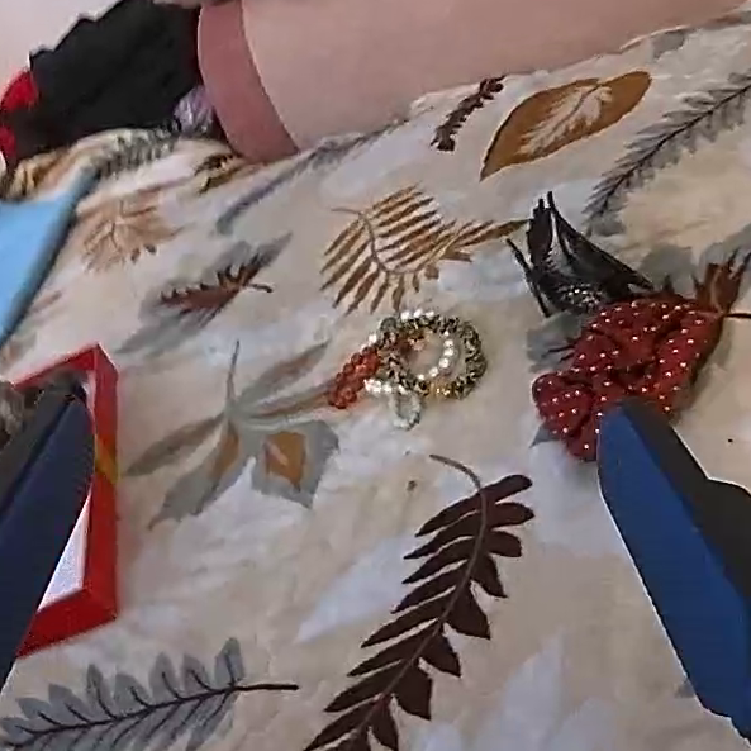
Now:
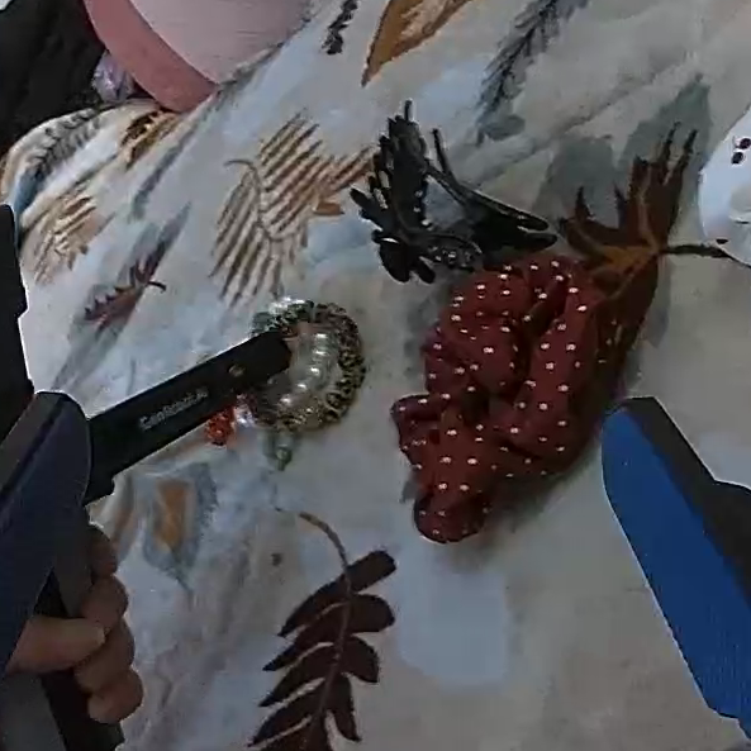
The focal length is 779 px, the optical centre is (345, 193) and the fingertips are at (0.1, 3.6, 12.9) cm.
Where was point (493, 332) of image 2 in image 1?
[636, 330]
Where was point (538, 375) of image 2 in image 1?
[666, 356]
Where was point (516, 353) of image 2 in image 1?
[650, 343]
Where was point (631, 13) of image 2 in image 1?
[711, 174]
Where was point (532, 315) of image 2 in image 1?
[657, 327]
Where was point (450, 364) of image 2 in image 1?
[596, 350]
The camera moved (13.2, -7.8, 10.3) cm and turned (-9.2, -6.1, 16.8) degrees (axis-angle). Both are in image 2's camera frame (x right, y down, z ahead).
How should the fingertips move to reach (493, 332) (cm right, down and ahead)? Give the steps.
In image 1: (636, 330)
Lens distortion: too large to triangulate
Depth by eye ≈ 22.4 cm
Right of the camera ≈ 4.4 cm
Down from the camera ≈ 4.1 cm
From the fingertips = (right, down, depth) - fingertips = (4.4, 4.1, 22.4) - (0.1, 3.6, 12.9) = (4.3, 0.5, 9.5) cm
Would the fingertips close on that exact spot? no
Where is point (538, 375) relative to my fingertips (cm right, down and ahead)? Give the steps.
In image 1: (666, 356)
Lens distortion: noticeable, but triangulation still works here
With the camera's turn undone = (666, 356) rotated by (9.2, 6.1, -16.8) degrees = (780, 120)
Shift in y = 120 - 375 = -255 px
Pixels from centre = 120 - 193 = -73 px
Depth = (focal length · move down - pixels from centre · move ahead) / shift = (779 · (-7.8) - (-73) · 10.3) / (-255) = (-6076.2 - (-751.9)) / (-255) = -5324.3 / (-255) = 20.9 cm
Right of the camera ≈ 5.4 cm
Down from the camera ≈ 5.1 cm
From the fingertips = (right, down, depth) - fingertips = (5.4, 5.1, 20.9) - (0.1, 3.6, 12.9) = (5.3, 1.5, 8.0) cm
Would the fingertips close on that exact spot? no
